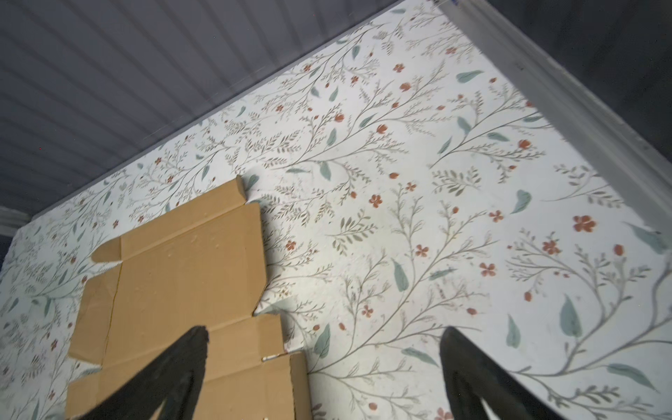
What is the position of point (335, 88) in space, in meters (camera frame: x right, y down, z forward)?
(0.021, -0.186, 0.403)

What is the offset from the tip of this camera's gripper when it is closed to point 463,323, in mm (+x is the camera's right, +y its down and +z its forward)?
(136, 58, 133)

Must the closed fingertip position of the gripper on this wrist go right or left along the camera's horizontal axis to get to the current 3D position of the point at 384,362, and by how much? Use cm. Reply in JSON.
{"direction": "right", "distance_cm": 6.3}

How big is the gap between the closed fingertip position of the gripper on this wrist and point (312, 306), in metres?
0.202

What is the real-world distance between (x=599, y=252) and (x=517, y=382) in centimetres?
24.2

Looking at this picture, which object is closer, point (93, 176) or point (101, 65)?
point (101, 65)

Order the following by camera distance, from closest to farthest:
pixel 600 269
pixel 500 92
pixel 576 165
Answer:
pixel 600 269, pixel 576 165, pixel 500 92

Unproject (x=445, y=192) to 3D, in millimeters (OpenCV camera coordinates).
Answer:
(143, -13, 278)

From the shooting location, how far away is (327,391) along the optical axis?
24.8 cm

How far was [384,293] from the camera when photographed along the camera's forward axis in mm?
262

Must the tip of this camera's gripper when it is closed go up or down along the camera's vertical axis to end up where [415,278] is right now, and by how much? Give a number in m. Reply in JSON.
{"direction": "down", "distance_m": 0.025}

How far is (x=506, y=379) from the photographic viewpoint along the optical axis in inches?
2.62

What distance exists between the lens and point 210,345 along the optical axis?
0.314 metres

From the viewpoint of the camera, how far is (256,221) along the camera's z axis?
346 millimetres

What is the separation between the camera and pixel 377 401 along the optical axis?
9.03 inches

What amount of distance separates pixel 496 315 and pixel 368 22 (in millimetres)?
469

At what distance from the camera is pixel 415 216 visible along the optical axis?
280 millimetres

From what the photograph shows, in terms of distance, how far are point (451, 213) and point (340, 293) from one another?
0.155 meters

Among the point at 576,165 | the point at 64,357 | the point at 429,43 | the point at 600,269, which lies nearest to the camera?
the point at 600,269

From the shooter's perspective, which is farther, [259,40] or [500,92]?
[259,40]

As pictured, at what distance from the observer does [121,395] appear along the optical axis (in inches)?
2.37

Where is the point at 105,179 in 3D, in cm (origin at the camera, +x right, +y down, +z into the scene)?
(-52.0, -5.5, 56.3)

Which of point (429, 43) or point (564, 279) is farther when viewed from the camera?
point (429, 43)

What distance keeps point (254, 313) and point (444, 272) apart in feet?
0.775

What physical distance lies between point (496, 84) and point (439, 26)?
144 millimetres

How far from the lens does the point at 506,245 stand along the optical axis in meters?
0.238

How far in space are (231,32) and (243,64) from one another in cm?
5.8
